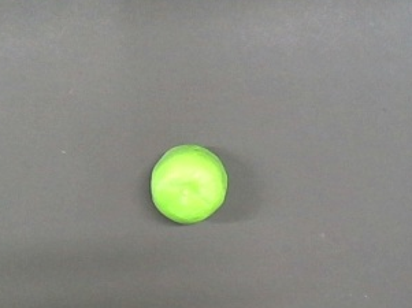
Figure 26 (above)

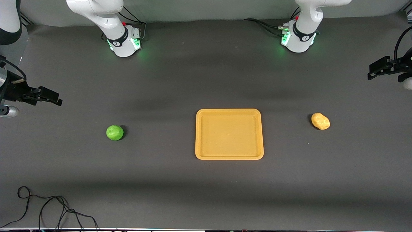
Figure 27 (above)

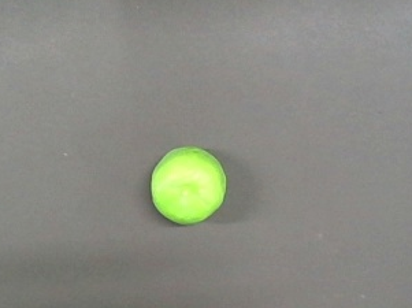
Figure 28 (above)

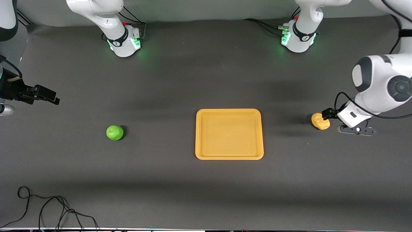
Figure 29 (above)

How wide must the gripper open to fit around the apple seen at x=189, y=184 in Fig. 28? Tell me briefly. 7.5cm or so.
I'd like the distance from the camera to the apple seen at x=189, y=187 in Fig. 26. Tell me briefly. Maybe 50.1cm.
